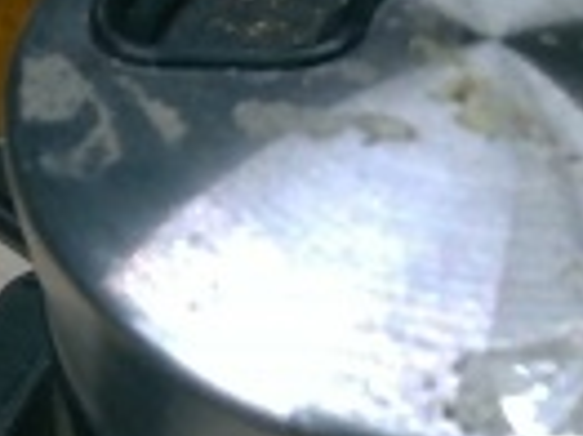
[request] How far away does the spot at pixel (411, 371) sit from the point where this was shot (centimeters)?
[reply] Maybe 5.0 cm.
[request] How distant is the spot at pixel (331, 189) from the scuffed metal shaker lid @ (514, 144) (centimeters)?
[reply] Close to 1.2 cm.
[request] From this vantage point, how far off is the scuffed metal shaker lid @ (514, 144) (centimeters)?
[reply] About 5.9 cm.
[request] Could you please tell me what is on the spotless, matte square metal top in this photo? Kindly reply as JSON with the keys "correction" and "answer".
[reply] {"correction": "The metal top is rounded and shiny, and it is not spotless.", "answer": "It has pale, dried-looking stains and a bright glare on it."}
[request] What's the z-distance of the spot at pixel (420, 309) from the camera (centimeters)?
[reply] I'd estimate 5.2 cm.
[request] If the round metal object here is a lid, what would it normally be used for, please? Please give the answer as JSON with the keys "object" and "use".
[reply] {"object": "lid", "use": "covering or closing a container"}
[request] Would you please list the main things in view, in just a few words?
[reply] Round stained metal object, black-rimmed part, dark object at lower left
